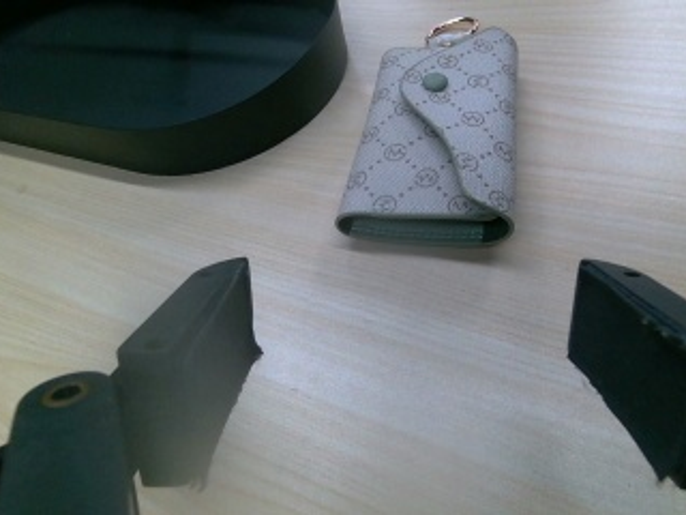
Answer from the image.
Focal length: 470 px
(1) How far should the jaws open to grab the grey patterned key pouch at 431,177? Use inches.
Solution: I'd estimate 2.3 in.
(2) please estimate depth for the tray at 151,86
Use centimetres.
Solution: 26.9 cm from the camera.
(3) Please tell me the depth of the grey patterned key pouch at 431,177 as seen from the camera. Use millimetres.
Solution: The camera is 169 mm from the grey patterned key pouch at 431,177.
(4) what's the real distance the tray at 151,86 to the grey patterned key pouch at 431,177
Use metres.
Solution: Approximately 0.193 m.
